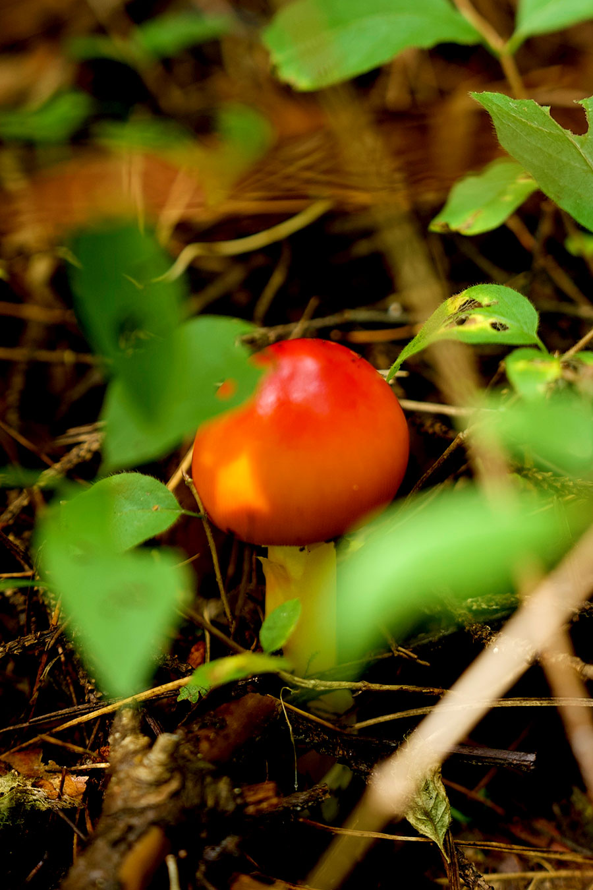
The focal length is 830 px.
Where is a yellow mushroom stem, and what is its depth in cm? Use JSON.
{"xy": [315, 610], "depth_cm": 18.4}
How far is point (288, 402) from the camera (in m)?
0.155
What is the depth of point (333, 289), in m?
0.275
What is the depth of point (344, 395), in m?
0.157
